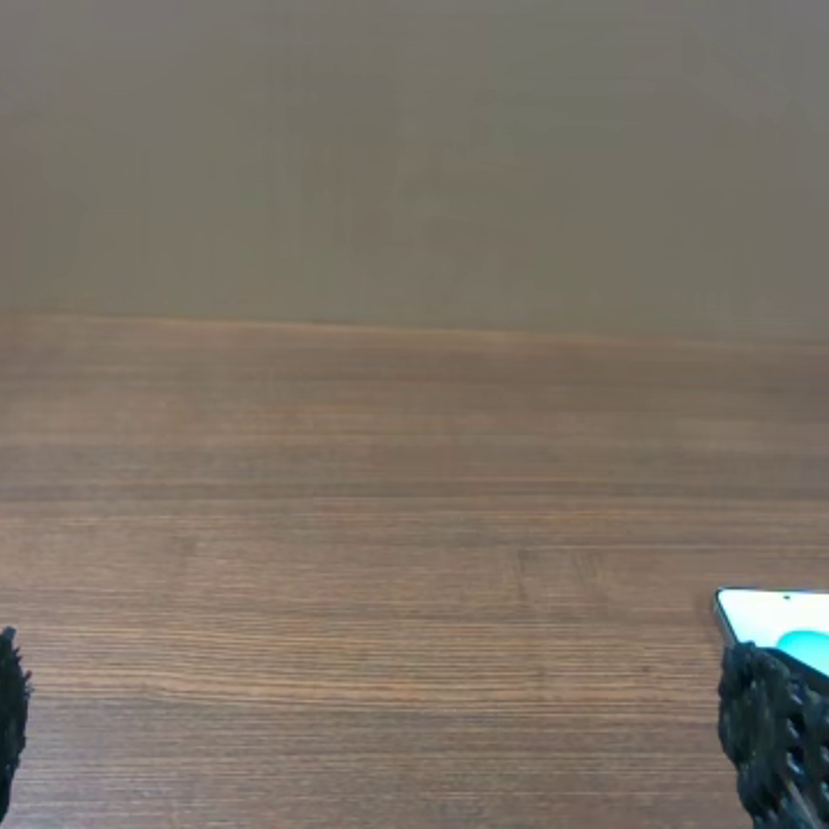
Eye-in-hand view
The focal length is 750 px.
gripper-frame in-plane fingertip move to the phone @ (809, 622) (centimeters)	right by 19.2, then down by 16.1
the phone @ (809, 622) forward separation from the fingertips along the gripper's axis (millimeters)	192
